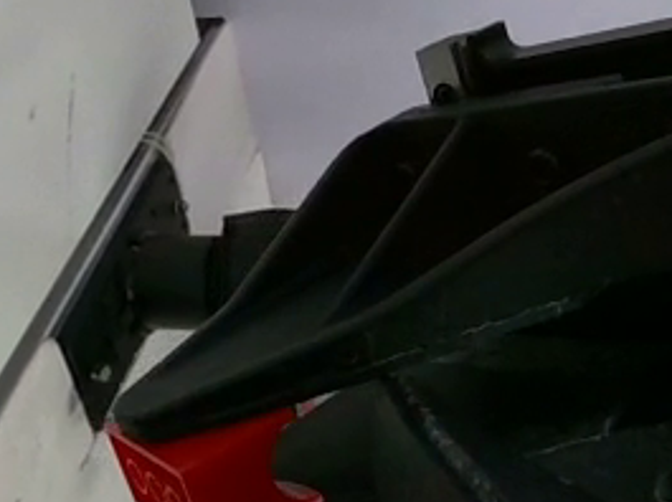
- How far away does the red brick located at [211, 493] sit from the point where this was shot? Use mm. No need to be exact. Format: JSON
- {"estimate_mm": 136}
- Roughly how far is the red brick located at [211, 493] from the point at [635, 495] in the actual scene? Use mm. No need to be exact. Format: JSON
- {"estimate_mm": 62}
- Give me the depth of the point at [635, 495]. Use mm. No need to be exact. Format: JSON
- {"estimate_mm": 149}
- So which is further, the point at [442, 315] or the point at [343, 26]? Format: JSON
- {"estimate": "point at [343, 26]"}
